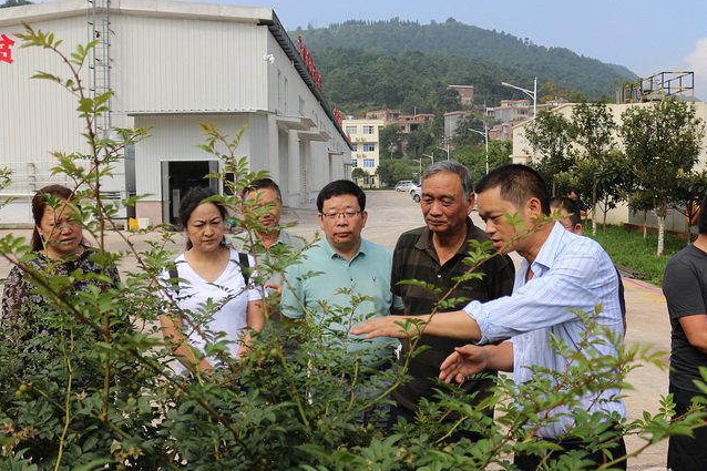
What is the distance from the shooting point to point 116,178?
23861 millimetres

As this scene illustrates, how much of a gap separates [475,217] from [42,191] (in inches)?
1265

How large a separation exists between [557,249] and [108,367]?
131cm

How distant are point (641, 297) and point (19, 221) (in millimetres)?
20995

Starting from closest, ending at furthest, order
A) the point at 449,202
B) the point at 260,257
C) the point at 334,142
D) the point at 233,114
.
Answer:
the point at 260,257 → the point at 449,202 → the point at 233,114 → the point at 334,142

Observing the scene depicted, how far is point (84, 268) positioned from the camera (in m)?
3.11

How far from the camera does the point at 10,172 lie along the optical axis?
2564 mm

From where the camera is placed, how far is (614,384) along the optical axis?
4.81 feet

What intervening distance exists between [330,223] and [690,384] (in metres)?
1.64

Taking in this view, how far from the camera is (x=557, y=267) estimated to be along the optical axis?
2018 millimetres

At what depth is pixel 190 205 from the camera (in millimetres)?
3367

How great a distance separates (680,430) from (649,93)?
27570 mm

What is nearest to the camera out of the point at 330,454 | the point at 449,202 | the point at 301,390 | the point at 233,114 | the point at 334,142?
the point at 330,454

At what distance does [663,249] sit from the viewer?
15.4 meters

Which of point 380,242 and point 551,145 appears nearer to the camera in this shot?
point 380,242

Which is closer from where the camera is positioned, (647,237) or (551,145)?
(647,237)

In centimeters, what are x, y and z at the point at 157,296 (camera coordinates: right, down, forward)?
(-58, 18, 213)

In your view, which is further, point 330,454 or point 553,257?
point 553,257

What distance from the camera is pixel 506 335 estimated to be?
196 cm

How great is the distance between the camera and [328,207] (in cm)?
315

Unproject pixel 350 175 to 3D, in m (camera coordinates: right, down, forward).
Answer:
(-0.29, -6.56, 78.21)

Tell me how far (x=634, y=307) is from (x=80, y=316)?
9472 mm

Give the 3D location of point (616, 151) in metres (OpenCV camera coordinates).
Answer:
(7.18, -2.30, 19.22)
